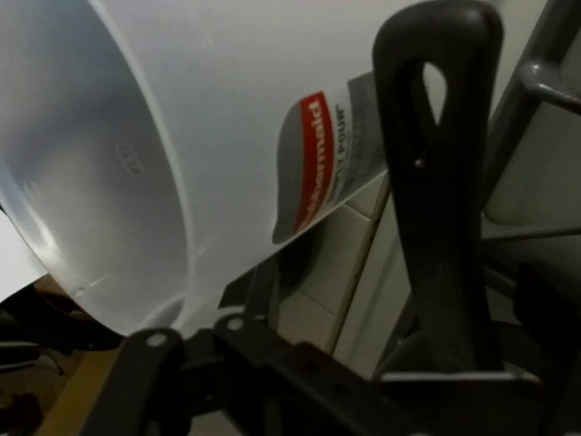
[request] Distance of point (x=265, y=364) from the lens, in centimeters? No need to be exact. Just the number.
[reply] 9
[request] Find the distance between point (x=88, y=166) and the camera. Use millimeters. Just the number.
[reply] 201
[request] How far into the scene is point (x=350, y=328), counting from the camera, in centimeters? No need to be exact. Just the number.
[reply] 39
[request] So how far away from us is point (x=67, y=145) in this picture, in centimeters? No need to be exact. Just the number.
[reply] 20
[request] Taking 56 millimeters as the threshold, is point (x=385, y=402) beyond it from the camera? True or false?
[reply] True.
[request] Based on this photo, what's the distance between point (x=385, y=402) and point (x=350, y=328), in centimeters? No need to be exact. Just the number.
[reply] 32
